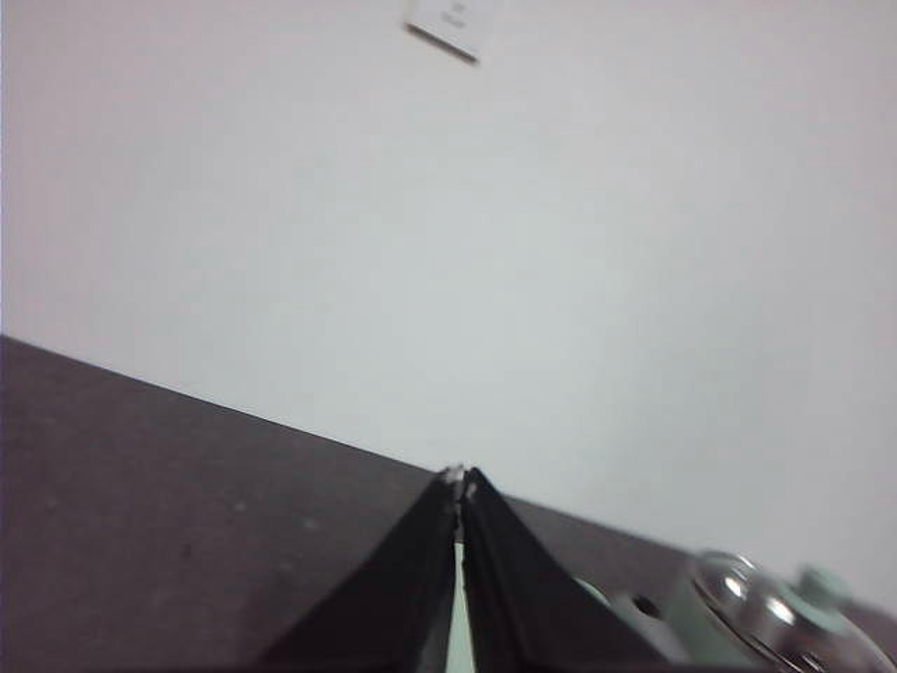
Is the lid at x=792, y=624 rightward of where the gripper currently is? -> Yes.
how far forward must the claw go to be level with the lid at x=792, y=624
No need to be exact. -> Roughly 0.23m.
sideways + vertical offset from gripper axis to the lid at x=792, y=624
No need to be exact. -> 0.22m right, 0.26m down.
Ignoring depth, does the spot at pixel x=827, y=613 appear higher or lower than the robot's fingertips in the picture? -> Lower.
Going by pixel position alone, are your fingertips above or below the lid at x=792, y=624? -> Above.
